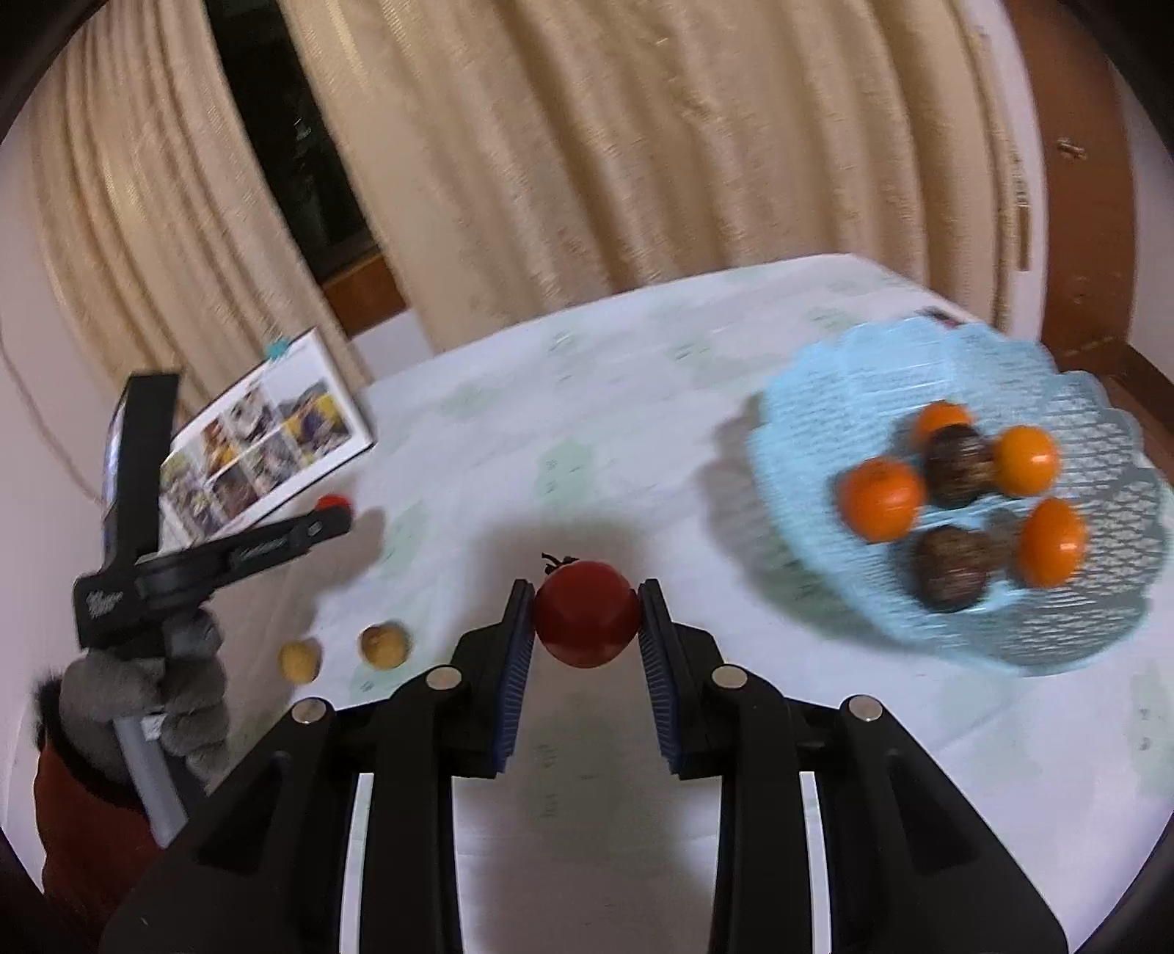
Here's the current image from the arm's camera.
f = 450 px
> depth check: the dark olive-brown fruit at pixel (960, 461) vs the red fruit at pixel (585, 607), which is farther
dark olive-brown fruit
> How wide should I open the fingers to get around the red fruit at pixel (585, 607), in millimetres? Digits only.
26
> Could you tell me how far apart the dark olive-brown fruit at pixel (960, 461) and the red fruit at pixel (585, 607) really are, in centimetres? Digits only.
17
